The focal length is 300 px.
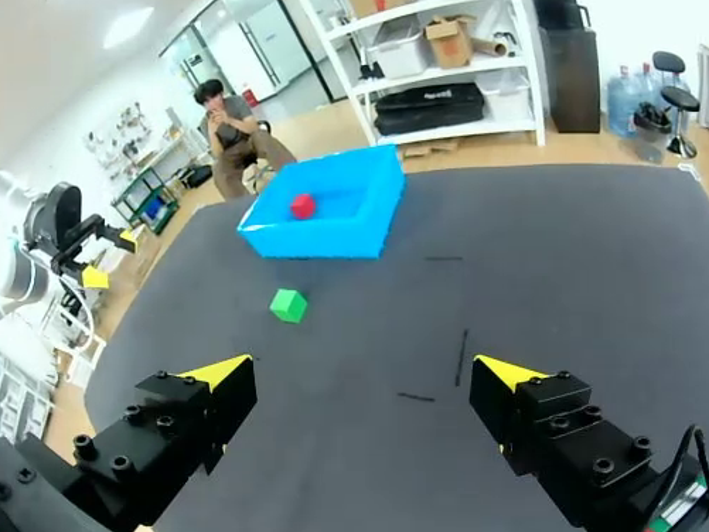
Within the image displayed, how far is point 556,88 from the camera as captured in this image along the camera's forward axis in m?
1.23

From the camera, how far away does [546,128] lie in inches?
59.99

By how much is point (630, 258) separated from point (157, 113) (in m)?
5.92

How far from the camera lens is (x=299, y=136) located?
303.1cm

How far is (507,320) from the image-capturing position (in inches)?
10.23

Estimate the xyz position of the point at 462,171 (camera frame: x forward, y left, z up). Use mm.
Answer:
(430, -166, 147)

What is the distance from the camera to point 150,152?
13.150 feet

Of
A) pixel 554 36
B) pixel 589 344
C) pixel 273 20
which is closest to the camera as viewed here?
pixel 589 344

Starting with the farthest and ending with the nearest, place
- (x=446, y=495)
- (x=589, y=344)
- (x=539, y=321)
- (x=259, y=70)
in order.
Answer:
(x=259, y=70)
(x=539, y=321)
(x=589, y=344)
(x=446, y=495)

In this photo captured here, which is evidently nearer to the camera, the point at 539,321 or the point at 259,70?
the point at 539,321

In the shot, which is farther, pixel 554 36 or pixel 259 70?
pixel 259 70

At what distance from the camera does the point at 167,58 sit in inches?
132.45

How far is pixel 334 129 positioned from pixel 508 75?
176.8 centimetres

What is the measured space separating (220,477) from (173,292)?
42.9 cm

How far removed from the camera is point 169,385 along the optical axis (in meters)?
0.07

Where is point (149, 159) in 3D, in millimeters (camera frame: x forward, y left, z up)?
(3987, 3523, 1767)

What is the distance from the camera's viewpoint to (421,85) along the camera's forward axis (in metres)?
1.80

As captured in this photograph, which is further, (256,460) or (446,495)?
(256,460)

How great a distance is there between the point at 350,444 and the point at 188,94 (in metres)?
5.43

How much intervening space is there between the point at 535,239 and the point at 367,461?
0.29 metres

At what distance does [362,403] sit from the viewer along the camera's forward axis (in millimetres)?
270

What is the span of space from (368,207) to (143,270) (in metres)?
3.42

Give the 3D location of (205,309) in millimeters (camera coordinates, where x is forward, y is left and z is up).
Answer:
(476, 260, -76)
